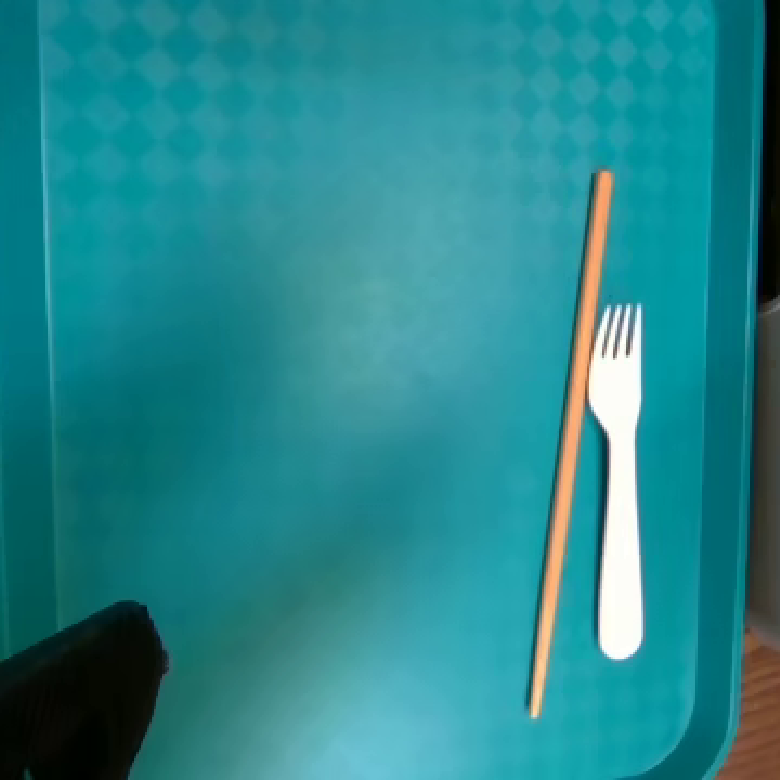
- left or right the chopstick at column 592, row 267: Right.
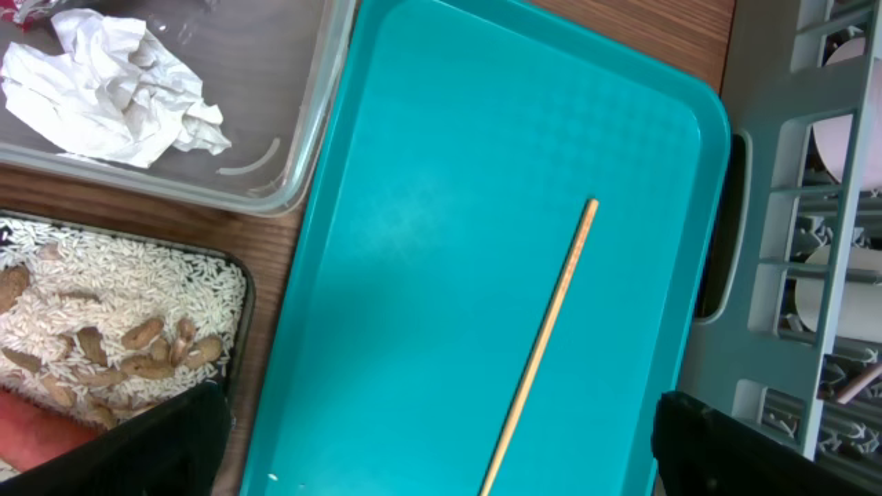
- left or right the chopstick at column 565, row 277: Right.
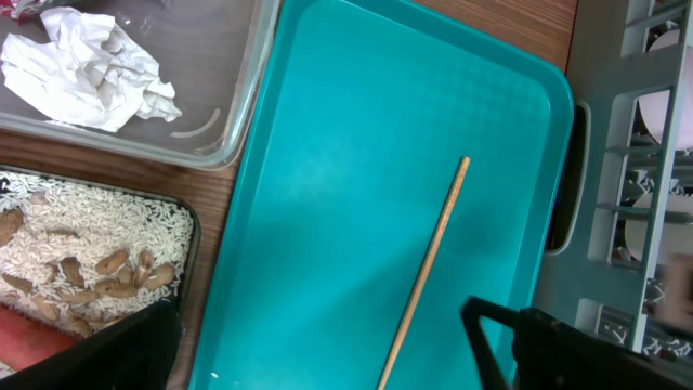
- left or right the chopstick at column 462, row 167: Right.
